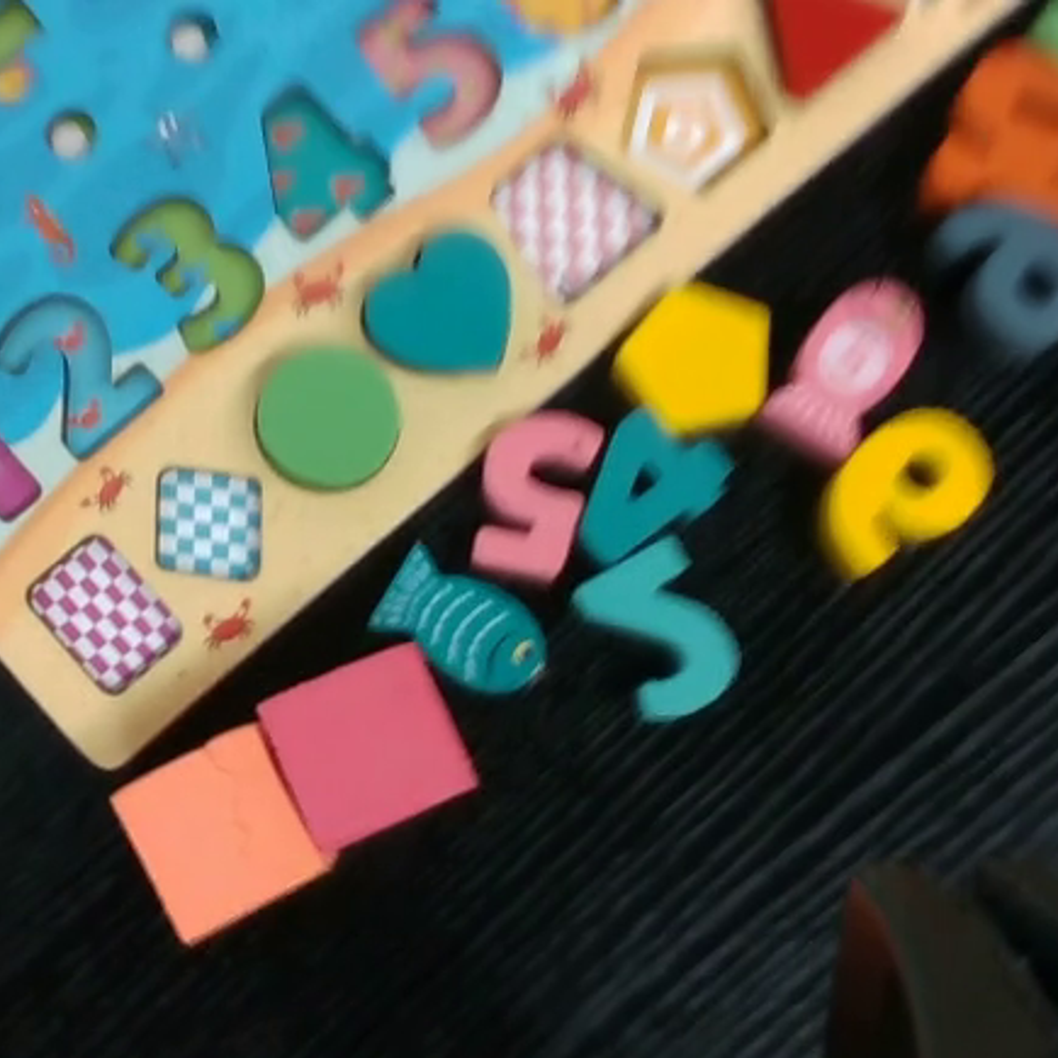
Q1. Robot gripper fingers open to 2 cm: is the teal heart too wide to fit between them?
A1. Yes.

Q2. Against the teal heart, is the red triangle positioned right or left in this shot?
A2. right

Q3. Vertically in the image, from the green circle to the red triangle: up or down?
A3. up

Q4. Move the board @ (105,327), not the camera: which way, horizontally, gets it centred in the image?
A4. right

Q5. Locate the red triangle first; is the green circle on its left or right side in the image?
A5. left

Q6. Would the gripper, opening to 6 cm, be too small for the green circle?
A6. No.

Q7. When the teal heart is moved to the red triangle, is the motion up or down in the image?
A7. up

